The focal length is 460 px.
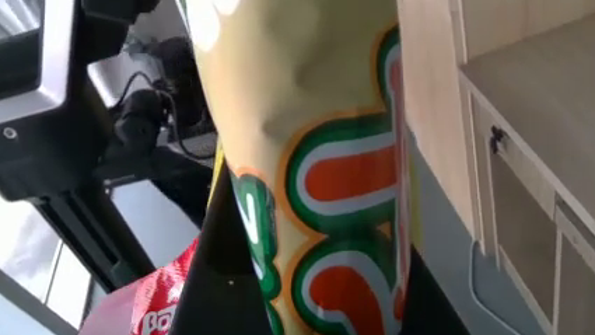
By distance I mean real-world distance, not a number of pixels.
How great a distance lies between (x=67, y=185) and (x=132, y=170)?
0.401 meters

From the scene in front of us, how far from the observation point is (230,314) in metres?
0.071

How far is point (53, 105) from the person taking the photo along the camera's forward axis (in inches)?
8.90

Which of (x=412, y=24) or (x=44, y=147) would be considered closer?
(x=44, y=147)

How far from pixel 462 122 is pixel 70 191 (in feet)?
3.198

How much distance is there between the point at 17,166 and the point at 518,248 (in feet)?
4.185

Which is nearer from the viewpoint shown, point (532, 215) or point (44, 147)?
point (44, 147)

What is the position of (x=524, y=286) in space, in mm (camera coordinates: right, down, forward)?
(575, 305, 1240)

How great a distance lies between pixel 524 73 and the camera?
2.939 ft

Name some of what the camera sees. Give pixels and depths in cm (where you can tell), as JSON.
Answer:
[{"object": "red packet", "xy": [149, 320], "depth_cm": 10.4}, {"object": "yellow snack bag", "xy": [304, 90]}]

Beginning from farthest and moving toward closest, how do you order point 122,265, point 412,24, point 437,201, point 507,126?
point 437,201 > point 412,24 > point 507,126 > point 122,265

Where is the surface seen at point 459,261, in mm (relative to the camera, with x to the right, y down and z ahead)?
(482, 282, 1434)

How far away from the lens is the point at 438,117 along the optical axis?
4.270 feet

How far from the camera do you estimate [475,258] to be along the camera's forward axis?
142.6cm

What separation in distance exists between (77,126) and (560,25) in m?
0.981

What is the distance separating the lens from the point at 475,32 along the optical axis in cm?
94.0

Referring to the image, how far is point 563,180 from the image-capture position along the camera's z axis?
28.06 inches

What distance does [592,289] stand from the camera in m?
0.994
